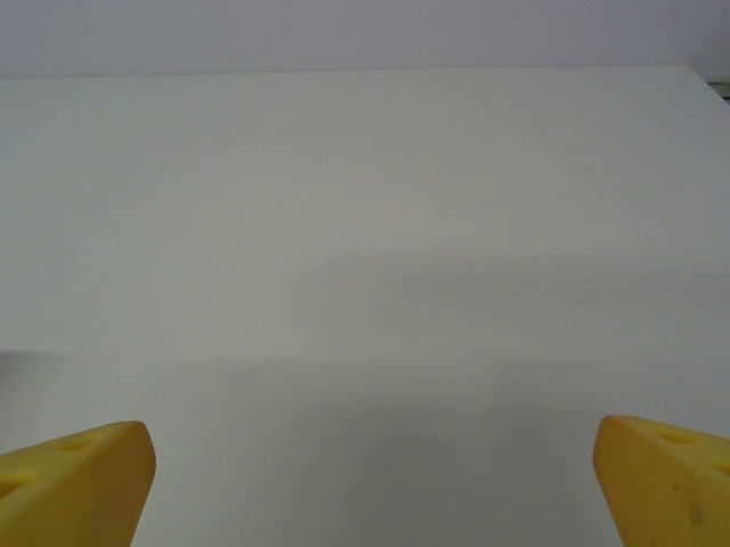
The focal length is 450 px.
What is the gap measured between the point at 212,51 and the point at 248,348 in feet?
1.016

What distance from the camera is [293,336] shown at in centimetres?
21.3

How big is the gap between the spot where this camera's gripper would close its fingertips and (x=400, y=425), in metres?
0.092

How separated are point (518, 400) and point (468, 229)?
10.8 centimetres

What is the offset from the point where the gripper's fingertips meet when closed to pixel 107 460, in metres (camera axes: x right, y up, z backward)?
(-0.048, 0.002, 0.014)

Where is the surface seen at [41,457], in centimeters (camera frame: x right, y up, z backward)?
(-5.5, -3.1, -7.5)

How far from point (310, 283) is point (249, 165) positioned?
12.4cm

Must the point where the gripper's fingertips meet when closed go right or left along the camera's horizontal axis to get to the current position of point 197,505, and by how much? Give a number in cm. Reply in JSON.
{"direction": "left", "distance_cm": 6.4}

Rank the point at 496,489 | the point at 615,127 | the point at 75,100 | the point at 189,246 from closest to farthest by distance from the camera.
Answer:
the point at 496,489, the point at 189,246, the point at 615,127, the point at 75,100

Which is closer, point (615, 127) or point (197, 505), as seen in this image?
point (197, 505)

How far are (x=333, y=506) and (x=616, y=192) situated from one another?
0.812ft

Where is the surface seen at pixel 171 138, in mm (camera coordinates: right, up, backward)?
(-153, 105, -345)

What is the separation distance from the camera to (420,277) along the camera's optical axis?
0.236 m

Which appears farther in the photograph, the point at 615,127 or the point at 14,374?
the point at 615,127

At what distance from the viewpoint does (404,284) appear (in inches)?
9.19

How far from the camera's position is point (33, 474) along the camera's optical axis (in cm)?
7.0

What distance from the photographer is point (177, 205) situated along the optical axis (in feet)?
0.938

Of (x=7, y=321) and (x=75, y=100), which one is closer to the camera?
(x=7, y=321)

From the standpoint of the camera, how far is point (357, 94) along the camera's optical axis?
38.1 cm

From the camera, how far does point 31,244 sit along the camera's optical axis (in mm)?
265

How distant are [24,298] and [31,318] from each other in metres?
0.018

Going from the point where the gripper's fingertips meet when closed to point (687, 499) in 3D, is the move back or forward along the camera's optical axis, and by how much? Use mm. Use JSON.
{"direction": "back", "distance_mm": 24}

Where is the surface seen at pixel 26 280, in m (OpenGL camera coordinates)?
(-0.189, -0.005, -0.245)

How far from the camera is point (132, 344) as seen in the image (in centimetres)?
21.3

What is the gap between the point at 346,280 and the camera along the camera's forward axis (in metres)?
0.236

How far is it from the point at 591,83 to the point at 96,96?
438 millimetres

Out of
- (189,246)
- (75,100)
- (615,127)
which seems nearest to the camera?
(189,246)
